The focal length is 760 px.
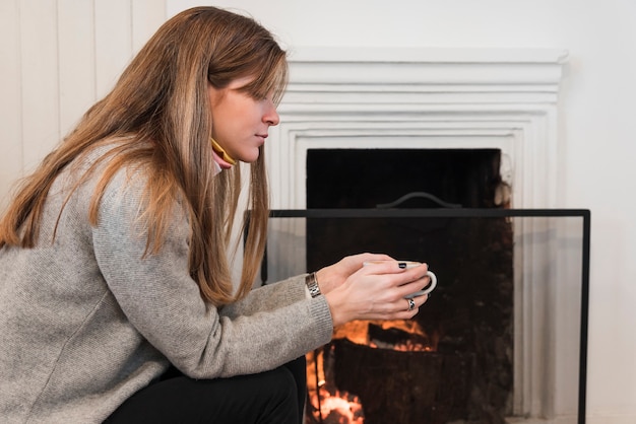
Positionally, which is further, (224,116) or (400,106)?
(400,106)

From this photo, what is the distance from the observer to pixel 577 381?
6.30ft

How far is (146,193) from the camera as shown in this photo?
1008 mm

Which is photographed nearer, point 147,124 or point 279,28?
point 147,124

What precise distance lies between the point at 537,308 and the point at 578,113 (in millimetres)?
521

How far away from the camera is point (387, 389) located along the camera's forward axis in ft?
6.17

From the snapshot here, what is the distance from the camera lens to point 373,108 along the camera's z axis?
1922mm

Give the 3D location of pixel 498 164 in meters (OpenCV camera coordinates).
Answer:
(0.48, -0.13, 2.03)

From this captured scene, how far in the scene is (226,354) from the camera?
1.10 m

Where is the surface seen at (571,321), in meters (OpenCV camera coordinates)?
(0.64, 0.28, 1.92)

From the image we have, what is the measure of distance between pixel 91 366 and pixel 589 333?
4.61 ft

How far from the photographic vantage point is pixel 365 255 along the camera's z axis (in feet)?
4.48

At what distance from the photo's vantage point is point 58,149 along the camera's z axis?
3.72 ft

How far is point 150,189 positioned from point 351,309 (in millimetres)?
361

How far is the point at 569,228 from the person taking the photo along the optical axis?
1897mm

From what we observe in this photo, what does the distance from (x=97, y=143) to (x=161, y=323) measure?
0.90 ft

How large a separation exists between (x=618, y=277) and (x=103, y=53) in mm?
1456

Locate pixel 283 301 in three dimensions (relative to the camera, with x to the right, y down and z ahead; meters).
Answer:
(-0.06, 0.16, 1.37)

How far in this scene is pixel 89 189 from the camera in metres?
1.02

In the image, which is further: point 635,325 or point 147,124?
point 635,325

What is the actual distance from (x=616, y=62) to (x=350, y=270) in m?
1.07
